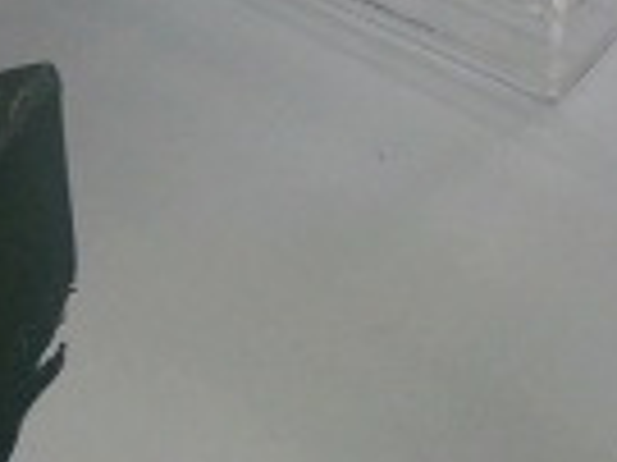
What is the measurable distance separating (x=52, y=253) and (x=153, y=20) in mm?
240

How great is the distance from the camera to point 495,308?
0.24 meters

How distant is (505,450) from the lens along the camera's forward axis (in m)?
0.22

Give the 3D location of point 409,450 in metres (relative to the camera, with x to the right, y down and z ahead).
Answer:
(0.022, 0.048, 0.223)

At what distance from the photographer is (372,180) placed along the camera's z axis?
271mm

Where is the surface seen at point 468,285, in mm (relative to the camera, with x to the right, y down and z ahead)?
(40, 13, 247)

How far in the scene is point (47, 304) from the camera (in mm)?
93

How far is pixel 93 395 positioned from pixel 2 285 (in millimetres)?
162

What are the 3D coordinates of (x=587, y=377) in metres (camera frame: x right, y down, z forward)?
(0.063, 0.033, 0.229)

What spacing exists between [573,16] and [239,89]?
0.10m

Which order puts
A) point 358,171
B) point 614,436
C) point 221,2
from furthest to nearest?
1. point 221,2
2. point 358,171
3. point 614,436

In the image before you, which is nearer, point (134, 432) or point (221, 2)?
point (134, 432)

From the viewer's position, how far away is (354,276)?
0.25 m

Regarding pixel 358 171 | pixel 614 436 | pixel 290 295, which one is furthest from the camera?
pixel 358 171

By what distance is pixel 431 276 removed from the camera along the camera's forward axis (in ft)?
0.82

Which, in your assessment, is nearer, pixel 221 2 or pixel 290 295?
pixel 290 295

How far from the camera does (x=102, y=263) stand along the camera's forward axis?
263 millimetres

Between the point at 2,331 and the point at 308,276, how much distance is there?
0.17 metres

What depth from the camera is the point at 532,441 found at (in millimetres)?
221

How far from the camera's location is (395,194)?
267 mm

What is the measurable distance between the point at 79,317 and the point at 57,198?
16.4cm

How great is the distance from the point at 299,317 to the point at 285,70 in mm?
88

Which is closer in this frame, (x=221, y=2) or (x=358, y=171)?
(x=358, y=171)
